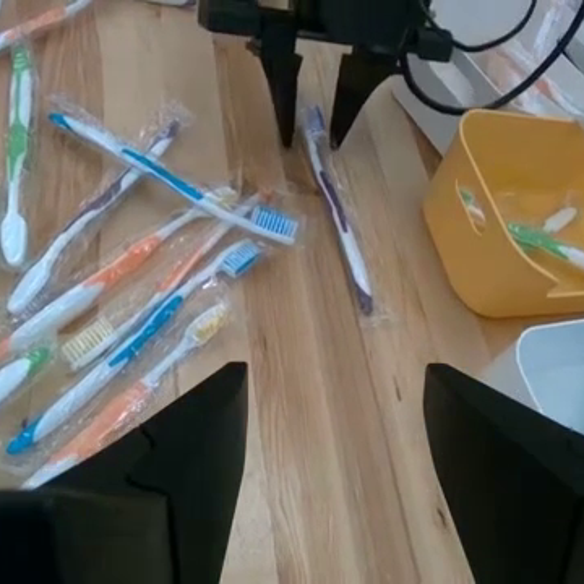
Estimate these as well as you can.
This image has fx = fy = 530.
Does the white bin @ <555, 372> lie closer than 48 cm to the tips of the claw?
(A) No (B) Yes
(B)

